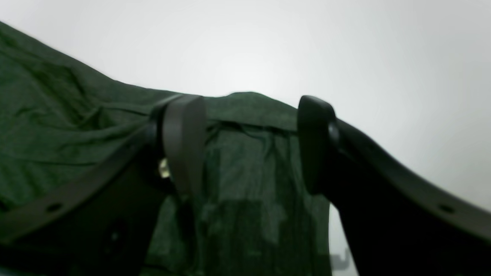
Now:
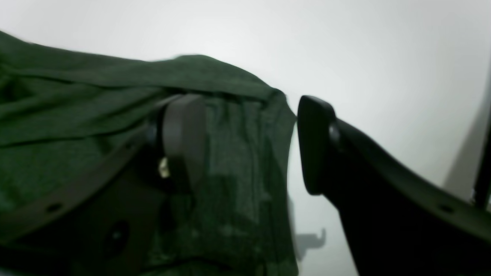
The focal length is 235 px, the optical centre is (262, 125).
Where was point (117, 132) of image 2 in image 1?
hidden
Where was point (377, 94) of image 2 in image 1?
[414, 125]
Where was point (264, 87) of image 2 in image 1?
hidden
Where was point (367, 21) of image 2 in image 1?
[401, 53]
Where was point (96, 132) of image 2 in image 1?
hidden
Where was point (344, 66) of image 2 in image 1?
[379, 96]
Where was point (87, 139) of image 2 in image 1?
hidden
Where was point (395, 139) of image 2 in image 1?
[435, 171]
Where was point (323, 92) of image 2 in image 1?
[358, 121]
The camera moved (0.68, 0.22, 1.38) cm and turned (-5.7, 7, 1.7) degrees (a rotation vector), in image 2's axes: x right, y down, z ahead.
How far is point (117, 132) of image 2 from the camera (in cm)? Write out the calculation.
Match in image 1: hidden, so can't triangulate
Estimated depth ~ 17.7 cm
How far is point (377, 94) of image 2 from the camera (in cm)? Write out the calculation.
Match in image 1: (414, 125)
Lens distortion: small
Without the rotation = (414, 125) rotated by (5.7, -7, -1.7) degrees = (376, 98)
Shift in y = 98 - 94 = 4 px, too small to triangulate
Estimated depth ~ 23.8 cm
